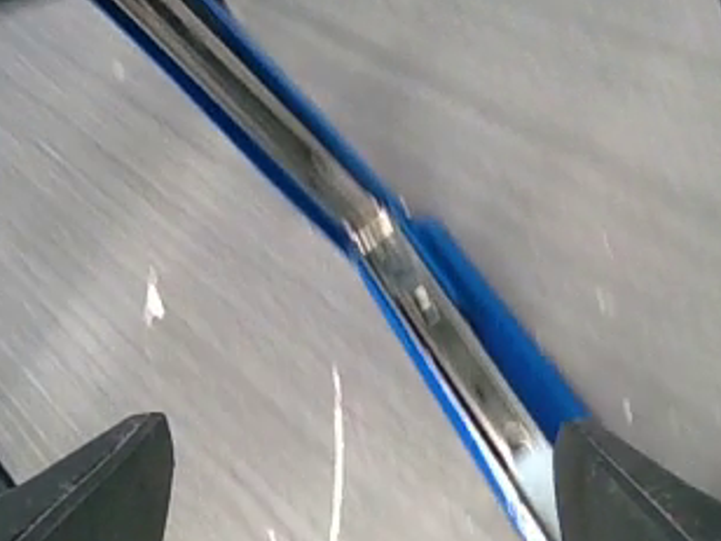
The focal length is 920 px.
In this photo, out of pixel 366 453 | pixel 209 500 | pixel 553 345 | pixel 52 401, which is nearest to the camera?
pixel 553 345

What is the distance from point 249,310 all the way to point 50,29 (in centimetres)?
21.6

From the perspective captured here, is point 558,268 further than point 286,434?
No

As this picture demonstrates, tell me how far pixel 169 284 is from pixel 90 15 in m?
0.16

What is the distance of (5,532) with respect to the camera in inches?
3.70

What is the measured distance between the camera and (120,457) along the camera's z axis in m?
0.12

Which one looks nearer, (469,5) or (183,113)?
(469,5)

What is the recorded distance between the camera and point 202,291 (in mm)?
360

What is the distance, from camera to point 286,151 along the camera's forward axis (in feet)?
0.92

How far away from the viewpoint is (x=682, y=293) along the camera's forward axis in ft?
0.85

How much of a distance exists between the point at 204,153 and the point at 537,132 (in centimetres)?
14.6

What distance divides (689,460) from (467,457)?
67 mm

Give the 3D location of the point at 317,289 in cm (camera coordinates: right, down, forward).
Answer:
(-1.5, 0.7, 33.0)

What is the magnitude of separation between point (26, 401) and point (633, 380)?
0.26 metres

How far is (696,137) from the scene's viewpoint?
272 millimetres

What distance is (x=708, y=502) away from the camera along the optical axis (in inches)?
4.02

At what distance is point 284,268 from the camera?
1.121ft

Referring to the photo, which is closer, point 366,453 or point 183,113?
point 366,453

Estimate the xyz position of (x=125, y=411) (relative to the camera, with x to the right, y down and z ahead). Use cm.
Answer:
(-9.3, 5.6, 36.4)

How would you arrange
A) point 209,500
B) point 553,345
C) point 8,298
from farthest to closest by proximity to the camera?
point 8,298 > point 209,500 > point 553,345

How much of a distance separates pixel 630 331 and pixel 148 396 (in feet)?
0.62

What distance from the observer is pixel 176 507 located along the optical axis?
336mm

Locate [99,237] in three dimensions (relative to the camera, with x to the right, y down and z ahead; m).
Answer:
(-0.113, -0.014, 0.402)
